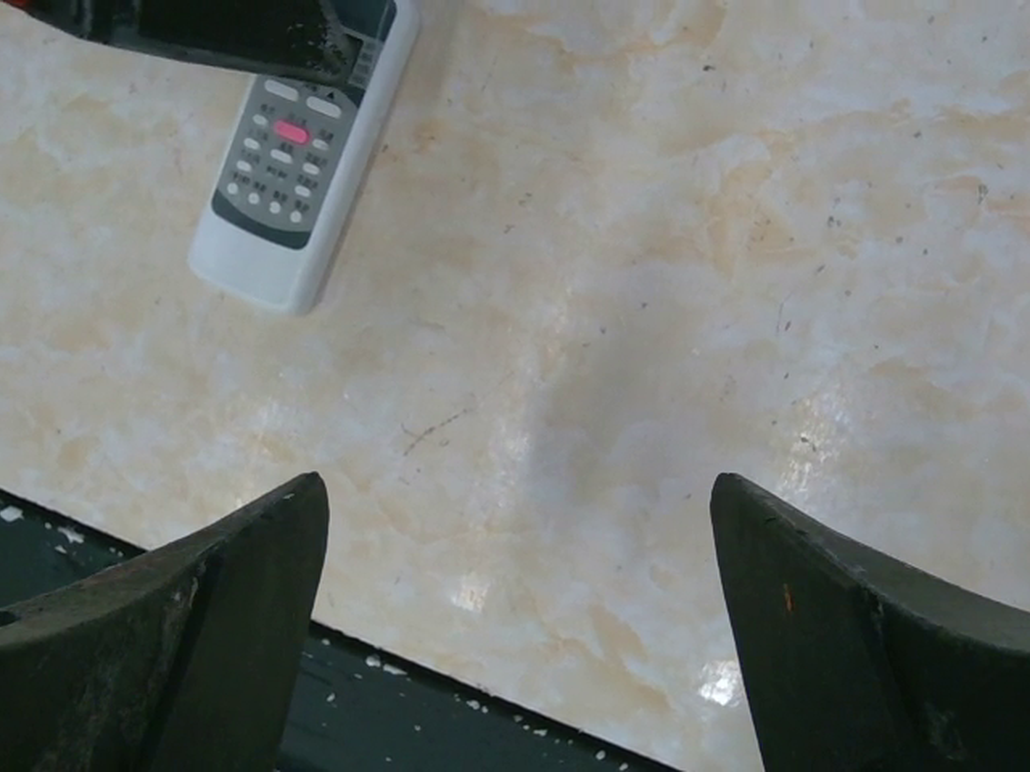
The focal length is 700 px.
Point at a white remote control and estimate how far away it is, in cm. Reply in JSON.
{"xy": [308, 127], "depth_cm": 26.7}
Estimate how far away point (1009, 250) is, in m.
0.247
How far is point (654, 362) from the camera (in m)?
0.269
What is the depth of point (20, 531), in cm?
31.7
